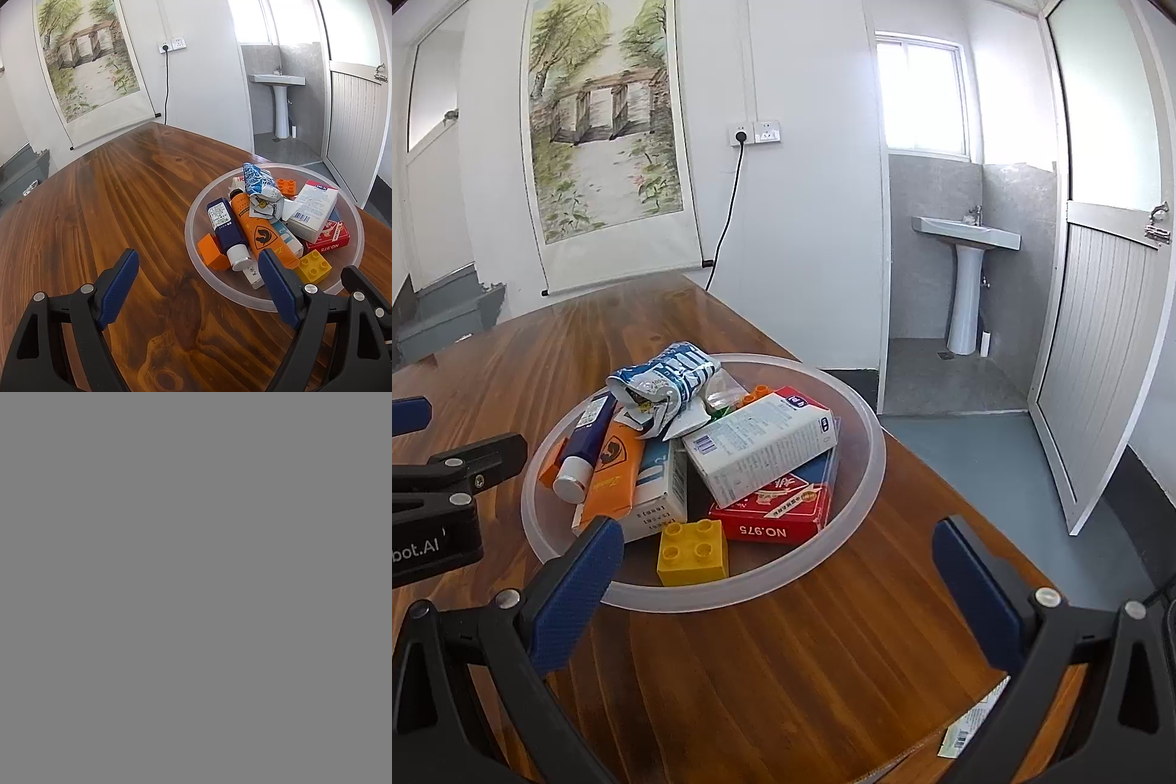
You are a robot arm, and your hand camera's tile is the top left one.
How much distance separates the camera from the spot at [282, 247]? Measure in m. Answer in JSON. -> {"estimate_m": 0.155}
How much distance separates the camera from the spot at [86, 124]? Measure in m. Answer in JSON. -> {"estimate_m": 1.151}
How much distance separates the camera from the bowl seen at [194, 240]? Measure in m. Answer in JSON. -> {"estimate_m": 0.204}
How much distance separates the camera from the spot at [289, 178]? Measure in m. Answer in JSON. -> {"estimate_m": 0.273}
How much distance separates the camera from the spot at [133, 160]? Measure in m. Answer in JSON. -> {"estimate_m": 0.497}
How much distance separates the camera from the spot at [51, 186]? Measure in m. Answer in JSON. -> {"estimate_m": 0.548}
